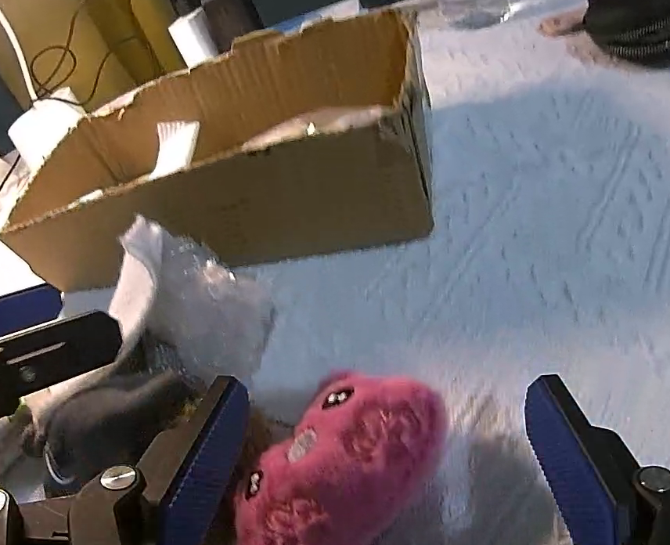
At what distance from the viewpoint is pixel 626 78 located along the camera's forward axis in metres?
0.233

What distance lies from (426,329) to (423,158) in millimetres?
72

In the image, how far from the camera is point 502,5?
333mm

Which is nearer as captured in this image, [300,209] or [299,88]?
[300,209]

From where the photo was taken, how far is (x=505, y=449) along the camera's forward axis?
0.136 metres

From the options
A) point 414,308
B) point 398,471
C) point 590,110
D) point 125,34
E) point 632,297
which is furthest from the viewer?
point 125,34

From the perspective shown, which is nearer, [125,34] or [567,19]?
[567,19]

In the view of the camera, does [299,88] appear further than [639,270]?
Yes

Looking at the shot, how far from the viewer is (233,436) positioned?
0.108 m

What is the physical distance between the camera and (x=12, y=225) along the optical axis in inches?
10.36

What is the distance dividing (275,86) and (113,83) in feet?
1.565

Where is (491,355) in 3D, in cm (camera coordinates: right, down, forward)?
(5.4, 2.9, 16.0)

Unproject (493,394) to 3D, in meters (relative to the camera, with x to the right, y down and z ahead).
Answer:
(0.052, 0.041, 0.150)

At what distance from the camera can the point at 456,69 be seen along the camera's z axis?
0.999 feet

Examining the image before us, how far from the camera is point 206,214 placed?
20.8 cm

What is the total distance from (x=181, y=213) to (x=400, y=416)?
13.5cm

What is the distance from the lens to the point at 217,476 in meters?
0.095

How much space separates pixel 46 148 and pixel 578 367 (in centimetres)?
53.4

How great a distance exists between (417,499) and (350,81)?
0.759 ft

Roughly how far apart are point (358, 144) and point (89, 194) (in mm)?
255

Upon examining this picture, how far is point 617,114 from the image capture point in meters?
0.215

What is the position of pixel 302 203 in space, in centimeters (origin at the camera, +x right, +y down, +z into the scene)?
(-1.4, -2.8, 19.7)

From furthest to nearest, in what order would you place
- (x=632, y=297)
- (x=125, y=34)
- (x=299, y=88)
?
(x=125, y=34), (x=299, y=88), (x=632, y=297)
